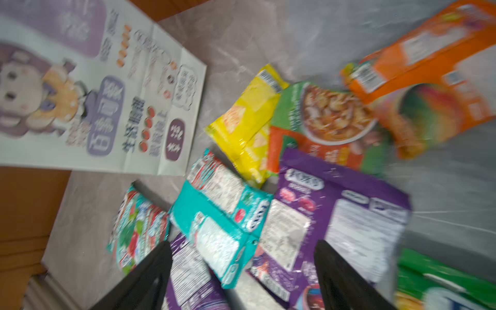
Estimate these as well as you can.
**Question:** Would the purple plastic packet at pixel [331, 203] appear on the left or right if this photo were shown unmirrored?
**Answer:** right

**Question:** Suppose someone at the camera is told the green packet at pixel [434, 286] is rightward of the purple plastic packet at pixel [331, 203]. Were they told the truth?
**Answer:** yes

**Question:** Ranking the objects by how close they appear to the image's bottom edge, closest first, does the green packet at pixel [434, 286] rank above the purple plastic packet at pixel [331, 203]?
**Answer:** yes

**Question:** Is the gripper's right side, from the camera's view, the side facing the green packet at pixel [434, 286]?
**Answer:** yes

